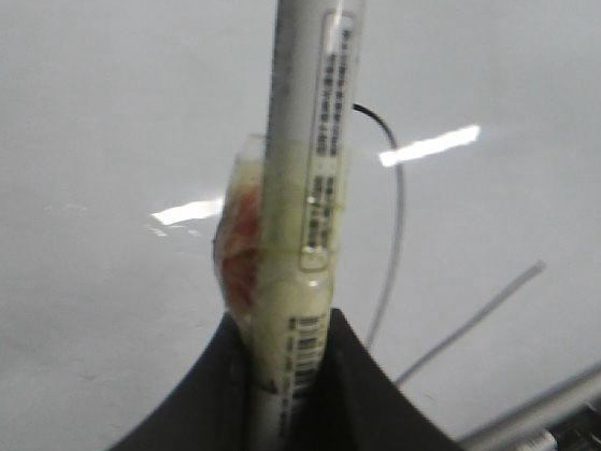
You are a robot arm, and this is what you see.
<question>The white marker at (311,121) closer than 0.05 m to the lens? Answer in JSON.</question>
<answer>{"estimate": false}</answer>
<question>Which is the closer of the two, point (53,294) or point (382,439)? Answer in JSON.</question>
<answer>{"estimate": "point (382,439)"}</answer>
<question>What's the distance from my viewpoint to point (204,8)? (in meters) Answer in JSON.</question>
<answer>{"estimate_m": 0.24}</answer>
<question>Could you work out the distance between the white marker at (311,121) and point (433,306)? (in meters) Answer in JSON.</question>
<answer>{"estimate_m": 0.25}</answer>
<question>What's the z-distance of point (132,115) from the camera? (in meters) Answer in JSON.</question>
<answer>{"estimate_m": 0.23}</answer>
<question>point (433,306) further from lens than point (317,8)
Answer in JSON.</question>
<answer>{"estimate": true}</answer>
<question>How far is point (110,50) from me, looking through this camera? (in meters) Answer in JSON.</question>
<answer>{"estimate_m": 0.22}</answer>
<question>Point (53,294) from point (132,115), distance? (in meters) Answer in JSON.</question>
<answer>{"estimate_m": 0.08}</answer>
